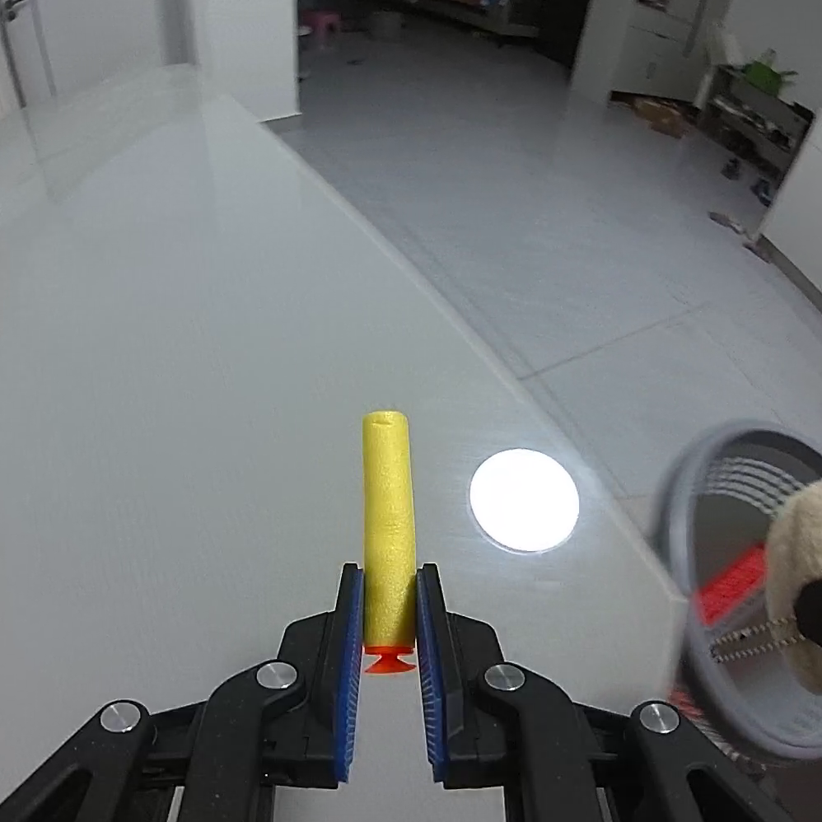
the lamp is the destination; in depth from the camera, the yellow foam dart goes farther
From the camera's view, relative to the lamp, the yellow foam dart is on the left.
